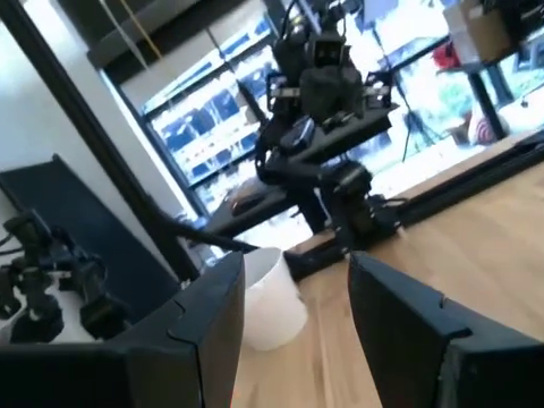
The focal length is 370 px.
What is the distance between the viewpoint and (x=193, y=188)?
12.337 ft

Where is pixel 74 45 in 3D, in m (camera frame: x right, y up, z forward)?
(-1.757, 1.403, 3.205)

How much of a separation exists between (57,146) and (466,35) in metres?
3.357

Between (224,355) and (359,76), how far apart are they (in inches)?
19.49

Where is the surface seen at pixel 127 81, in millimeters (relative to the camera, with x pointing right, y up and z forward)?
(-1369, 1164, 3442)

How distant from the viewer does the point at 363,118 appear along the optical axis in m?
1.139

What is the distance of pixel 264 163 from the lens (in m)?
0.875

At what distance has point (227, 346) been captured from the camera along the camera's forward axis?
80 mm

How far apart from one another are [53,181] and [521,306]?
135.28 inches

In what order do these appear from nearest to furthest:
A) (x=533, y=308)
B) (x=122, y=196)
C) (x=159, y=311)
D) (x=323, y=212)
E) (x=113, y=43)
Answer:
(x=159, y=311), (x=533, y=308), (x=122, y=196), (x=323, y=212), (x=113, y=43)

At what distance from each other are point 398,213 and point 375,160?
316.2 centimetres

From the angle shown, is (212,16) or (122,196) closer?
(122,196)

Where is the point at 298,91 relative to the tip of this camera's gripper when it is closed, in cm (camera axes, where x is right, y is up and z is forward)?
(2.9, 18.1, 42.0)

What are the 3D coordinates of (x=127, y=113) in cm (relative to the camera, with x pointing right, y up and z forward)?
(-137.2, 85.5, 345.2)

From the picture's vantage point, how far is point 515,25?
2036 mm

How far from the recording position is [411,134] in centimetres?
364.1

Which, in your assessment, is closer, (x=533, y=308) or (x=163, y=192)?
(x=533, y=308)

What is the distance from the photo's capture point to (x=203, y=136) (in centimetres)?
360.9

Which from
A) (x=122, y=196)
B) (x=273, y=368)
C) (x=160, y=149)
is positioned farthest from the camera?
(x=160, y=149)

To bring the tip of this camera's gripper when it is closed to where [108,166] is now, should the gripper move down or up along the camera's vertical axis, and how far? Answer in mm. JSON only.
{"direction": "up", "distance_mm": 90}

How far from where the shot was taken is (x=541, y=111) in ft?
10.197

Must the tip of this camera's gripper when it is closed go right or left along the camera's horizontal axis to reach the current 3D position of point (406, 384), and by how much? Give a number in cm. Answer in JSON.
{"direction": "right", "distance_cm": 1.8}

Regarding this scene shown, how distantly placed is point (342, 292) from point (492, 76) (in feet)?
11.455

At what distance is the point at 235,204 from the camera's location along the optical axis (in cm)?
130.5

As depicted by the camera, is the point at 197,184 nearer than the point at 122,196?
No

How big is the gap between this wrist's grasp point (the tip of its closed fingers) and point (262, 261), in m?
0.555

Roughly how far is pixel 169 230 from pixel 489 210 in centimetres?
57.5
